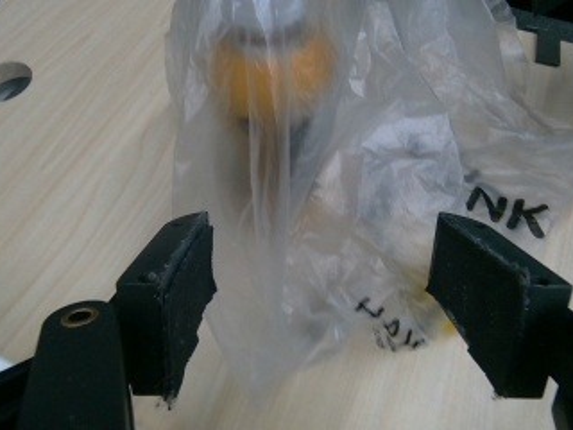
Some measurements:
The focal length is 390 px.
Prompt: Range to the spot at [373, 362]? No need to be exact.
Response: about 229 millimetres

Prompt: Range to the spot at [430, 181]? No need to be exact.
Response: about 210 millimetres

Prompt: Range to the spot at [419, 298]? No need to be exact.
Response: about 198 millimetres

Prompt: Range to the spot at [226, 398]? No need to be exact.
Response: about 221 millimetres

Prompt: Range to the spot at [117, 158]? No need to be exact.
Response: about 300 millimetres

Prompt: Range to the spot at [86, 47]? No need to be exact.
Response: about 360 millimetres

